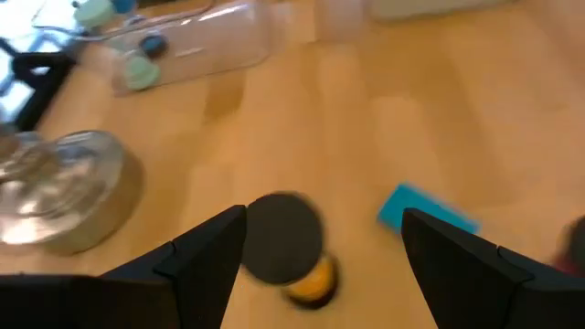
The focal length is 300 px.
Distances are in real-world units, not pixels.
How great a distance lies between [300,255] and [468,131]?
0.706 ft

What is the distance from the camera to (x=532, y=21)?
0.33 meters

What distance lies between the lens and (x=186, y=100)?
1.194ft

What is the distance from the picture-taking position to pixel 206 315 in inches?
2.91

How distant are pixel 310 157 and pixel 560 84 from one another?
0.24 metres

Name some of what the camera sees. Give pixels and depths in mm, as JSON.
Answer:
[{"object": "orange sand timer", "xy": [285, 247], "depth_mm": 136}]

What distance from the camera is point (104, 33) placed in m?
0.33

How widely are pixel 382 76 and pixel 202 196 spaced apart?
0.23 m

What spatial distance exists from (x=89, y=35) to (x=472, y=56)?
0.42 m

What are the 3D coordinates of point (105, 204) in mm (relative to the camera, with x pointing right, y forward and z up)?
(-171, 264, -33)

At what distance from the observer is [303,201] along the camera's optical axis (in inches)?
5.69

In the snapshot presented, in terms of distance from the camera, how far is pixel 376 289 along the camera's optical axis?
0.21 meters

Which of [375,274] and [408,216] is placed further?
[375,274]

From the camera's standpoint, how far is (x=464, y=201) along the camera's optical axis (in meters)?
0.23

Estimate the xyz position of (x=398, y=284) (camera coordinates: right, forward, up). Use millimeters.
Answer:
(74, 209, -83)

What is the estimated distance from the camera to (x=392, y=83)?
31.4 cm

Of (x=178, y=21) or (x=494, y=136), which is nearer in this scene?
(x=494, y=136)
